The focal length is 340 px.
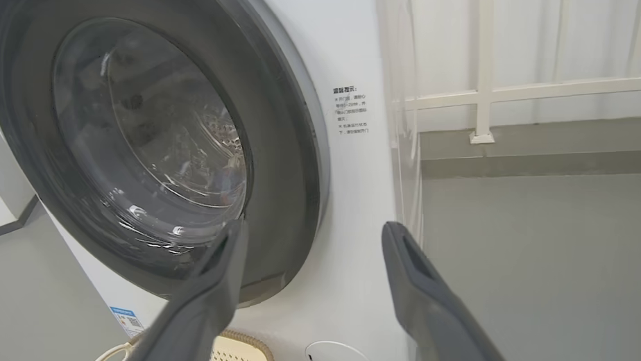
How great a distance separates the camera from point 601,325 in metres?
0.585

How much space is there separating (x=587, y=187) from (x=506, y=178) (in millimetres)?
202

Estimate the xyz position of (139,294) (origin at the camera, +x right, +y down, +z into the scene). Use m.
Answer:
(-0.319, 0.201, 0.591)

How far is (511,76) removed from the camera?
1.056 metres

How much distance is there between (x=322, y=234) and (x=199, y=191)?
226 millimetres

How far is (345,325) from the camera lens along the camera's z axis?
47.3cm

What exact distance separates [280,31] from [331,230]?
218mm

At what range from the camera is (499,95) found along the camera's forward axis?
104.8 cm

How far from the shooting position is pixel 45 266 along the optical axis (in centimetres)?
104.0

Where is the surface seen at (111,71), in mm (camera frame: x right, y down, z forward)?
(-275, -144, 434)

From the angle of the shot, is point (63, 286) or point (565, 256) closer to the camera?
point (565, 256)

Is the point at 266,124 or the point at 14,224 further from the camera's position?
the point at 14,224

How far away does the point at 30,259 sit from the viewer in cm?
110.0

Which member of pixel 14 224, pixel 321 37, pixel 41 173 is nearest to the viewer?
pixel 321 37

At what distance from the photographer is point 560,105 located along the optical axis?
1.118 meters

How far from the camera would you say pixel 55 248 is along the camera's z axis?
111.9 centimetres

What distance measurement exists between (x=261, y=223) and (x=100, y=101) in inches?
12.06

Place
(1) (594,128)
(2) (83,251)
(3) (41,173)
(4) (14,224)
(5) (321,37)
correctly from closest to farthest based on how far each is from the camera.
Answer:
(5) (321,37) < (3) (41,173) < (2) (83,251) < (1) (594,128) < (4) (14,224)

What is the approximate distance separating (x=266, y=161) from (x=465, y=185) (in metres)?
0.882

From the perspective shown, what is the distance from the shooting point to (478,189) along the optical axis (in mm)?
1037

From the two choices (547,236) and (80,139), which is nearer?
(80,139)

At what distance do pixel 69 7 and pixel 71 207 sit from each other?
0.283 meters

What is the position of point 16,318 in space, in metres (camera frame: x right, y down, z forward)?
(-0.792, 0.363, 0.843)
